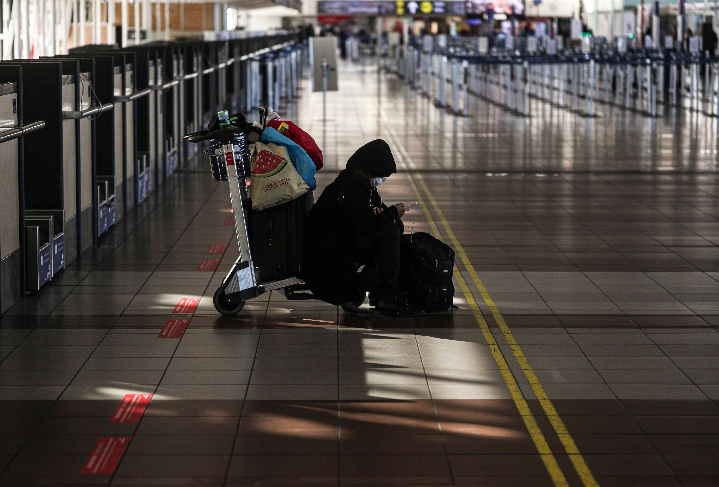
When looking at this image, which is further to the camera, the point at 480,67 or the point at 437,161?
the point at 480,67

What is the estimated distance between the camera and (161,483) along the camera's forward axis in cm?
378

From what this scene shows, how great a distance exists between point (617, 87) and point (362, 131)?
10.9 m

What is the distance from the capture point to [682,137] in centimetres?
1786

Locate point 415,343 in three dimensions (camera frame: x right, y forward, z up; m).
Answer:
(0.34, 5.75, -0.61)

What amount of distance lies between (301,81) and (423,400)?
112 ft

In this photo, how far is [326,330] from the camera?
6004mm

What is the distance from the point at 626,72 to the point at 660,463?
985 inches

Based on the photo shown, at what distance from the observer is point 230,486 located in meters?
3.77

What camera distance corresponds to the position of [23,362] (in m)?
5.25

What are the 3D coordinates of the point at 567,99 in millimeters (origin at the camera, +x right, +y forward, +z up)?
(6027, 27312, 4169)

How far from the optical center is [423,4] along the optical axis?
57469 mm

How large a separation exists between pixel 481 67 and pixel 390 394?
89.5 ft

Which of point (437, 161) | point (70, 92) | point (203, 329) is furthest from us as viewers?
point (437, 161)

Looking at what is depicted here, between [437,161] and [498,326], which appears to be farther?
[437,161]

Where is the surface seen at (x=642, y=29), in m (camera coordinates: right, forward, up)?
(10.44, 34.81, 7.92)

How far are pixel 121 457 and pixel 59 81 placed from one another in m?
4.01

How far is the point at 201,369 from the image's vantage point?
521 centimetres

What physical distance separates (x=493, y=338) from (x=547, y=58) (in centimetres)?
1901

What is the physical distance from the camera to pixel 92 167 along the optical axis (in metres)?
8.46

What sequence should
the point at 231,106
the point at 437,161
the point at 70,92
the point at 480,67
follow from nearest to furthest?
the point at 70,92 < the point at 437,161 < the point at 231,106 < the point at 480,67

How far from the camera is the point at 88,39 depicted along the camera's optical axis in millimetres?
21875

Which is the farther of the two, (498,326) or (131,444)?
(498,326)
